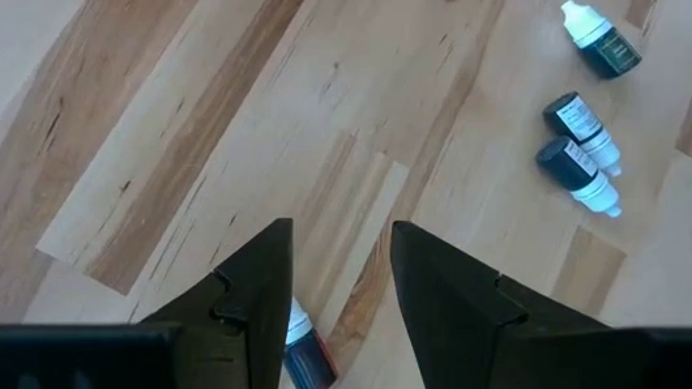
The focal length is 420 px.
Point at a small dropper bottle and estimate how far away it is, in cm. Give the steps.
Pixel: (564, 162)
Endpoints: (547, 144), (618, 215)
Span in the image = sqrt((618 - 547)^2 + (215 - 144)^2) = 100 px
True span: about 5.3 cm
Distance = focal length * true span / span in the image = 420 * 5.3 / 100 = 22.3 cm
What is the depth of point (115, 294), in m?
0.182
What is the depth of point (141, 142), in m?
0.194
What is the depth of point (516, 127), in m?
0.226
